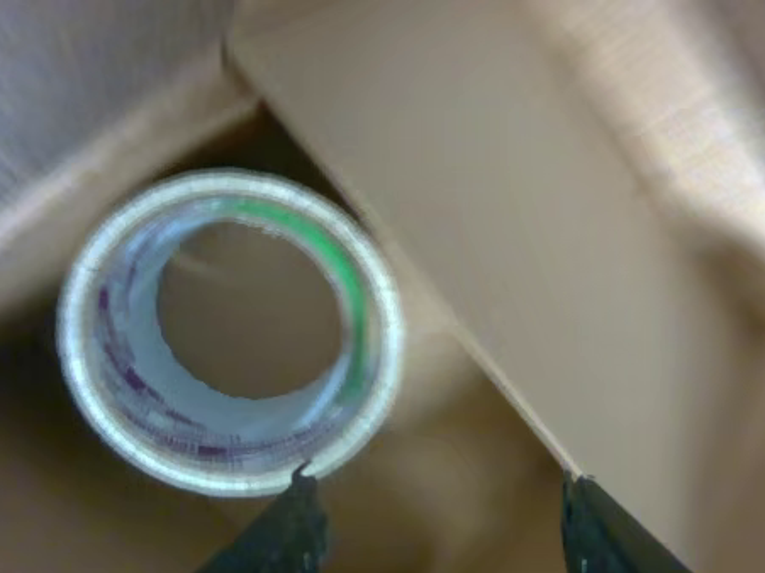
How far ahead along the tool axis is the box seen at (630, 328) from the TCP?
9.3 cm.
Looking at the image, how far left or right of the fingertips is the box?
6.1 cm to the right.
